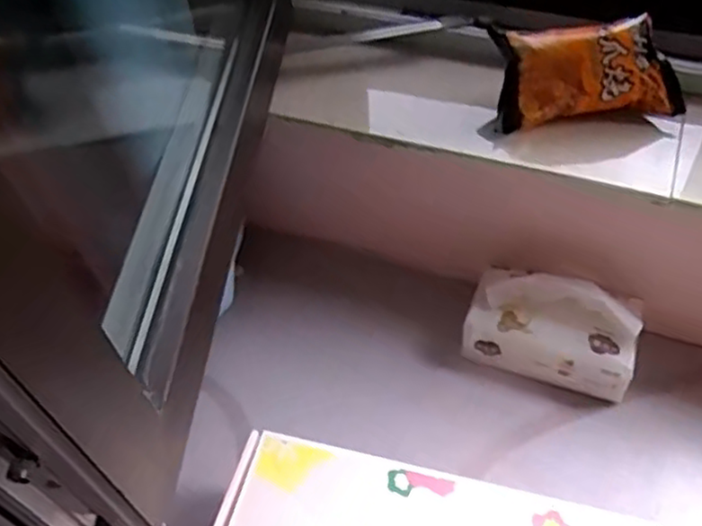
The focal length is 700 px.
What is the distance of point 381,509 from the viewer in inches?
20.90

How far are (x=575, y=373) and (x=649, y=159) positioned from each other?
208 millimetres

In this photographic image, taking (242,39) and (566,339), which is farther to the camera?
(566,339)

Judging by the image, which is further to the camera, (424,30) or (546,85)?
(424,30)

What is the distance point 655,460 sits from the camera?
0.63 meters

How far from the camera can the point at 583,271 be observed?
2.362ft

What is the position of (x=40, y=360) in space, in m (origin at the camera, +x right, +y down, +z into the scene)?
(-0.327, 0.103, 0.735)

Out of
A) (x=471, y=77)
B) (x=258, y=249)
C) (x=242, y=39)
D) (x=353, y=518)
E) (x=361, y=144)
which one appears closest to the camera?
(x=353, y=518)

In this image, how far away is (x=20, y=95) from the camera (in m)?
0.57

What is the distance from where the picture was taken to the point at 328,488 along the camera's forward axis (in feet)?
1.77

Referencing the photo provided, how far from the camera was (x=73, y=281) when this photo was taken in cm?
72.5

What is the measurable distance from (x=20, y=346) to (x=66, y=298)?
65mm

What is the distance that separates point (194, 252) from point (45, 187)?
27.2 cm

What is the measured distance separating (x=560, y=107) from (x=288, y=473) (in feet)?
1.24

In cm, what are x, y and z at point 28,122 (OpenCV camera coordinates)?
(-27.5, -12.0, 59.4)

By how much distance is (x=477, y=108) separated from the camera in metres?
0.71

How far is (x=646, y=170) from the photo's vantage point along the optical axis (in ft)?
2.10

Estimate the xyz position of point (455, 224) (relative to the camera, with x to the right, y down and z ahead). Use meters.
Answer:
(0.104, -0.038, 0.695)

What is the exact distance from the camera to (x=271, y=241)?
84.2 cm

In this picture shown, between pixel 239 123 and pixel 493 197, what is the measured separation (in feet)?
0.91

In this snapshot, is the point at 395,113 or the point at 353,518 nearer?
the point at 353,518

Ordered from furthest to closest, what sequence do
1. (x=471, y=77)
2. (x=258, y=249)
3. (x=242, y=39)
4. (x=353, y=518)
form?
1. (x=258, y=249)
2. (x=471, y=77)
3. (x=242, y=39)
4. (x=353, y=518)

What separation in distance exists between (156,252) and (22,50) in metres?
0.23
